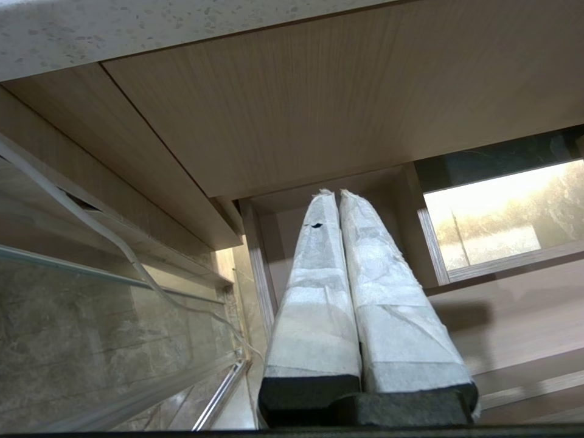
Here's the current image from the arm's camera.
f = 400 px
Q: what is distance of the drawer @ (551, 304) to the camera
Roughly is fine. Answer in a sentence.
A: The picture puts the drawer @ (551, 304) at a depth of 657 mm.
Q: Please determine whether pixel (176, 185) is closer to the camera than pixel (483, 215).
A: Yes
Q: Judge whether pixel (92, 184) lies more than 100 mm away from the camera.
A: Yes
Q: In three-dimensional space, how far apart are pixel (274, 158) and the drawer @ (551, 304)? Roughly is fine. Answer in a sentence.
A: Taking depth into account, pixel (274, 158) and the drawer @ (551, 304) are 579 mm apart.
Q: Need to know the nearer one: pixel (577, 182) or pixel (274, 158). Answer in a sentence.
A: Pixel (577, 182) and pixel (274, 158) differ in depth, and the closer of them is pixel (274, 158).
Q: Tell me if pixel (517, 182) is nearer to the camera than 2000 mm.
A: Yes
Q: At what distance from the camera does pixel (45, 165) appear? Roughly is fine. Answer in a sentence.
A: The camera sees pixel (45, 165) at a depth of 240 mm.
